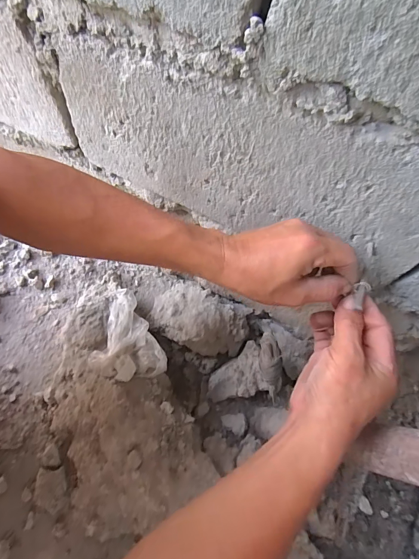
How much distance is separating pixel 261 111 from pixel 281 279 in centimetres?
14.1

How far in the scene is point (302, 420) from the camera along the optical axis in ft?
1.021

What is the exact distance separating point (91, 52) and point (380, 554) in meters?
0.691

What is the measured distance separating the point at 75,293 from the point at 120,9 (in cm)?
48.8

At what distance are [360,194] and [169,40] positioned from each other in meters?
0.206

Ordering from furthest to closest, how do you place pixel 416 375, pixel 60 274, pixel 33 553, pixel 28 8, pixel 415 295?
pixel 60 274
pixel 416 375
pixel 33 553
pixel 415 295
pixel 28 8

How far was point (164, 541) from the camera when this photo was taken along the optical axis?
10.44 inches

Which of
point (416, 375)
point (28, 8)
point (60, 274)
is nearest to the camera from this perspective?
point (28, 8)

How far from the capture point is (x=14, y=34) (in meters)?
0.276

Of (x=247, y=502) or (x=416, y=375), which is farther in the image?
(x=416, y=375)

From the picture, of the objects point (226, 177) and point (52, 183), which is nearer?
point (52, 183)

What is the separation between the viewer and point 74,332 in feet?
1.723

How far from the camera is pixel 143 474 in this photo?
19.08 inches

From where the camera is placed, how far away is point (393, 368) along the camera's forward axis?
0.324 m

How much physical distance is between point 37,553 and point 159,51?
0.632m

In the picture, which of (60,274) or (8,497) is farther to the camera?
(60,274)

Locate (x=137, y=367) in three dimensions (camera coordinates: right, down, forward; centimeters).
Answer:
(-11.0, 12.6, 52.0)

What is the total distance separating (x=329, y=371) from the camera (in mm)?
309

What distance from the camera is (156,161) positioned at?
371mm

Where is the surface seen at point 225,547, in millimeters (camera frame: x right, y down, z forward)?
(8, 175, 253)

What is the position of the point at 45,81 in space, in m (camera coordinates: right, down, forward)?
(-0.173, -0.210, 0.321)

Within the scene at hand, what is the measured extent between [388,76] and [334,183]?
0.103 metres

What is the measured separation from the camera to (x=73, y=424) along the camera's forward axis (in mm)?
511
